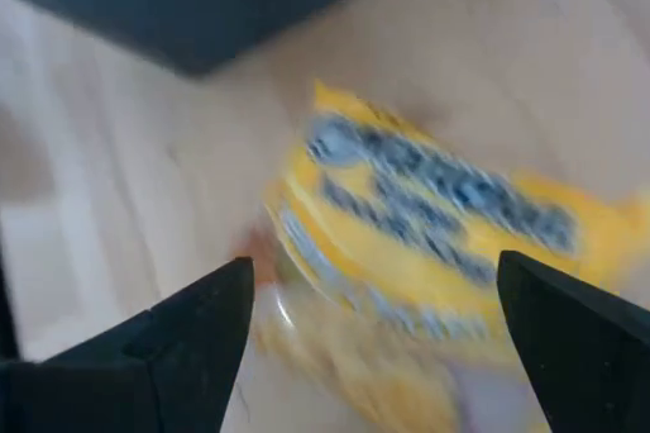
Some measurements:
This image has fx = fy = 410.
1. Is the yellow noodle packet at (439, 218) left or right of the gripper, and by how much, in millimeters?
The horizontal offset in the image from the tool tip to the yellow noodle packet at (439, 218) is 24 mm to the right.
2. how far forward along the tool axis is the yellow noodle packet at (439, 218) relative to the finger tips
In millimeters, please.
Counting only the direction the gripper points, the yellow noodle packet at (439, 218) is ahead of the jaw tips by 33 mm.
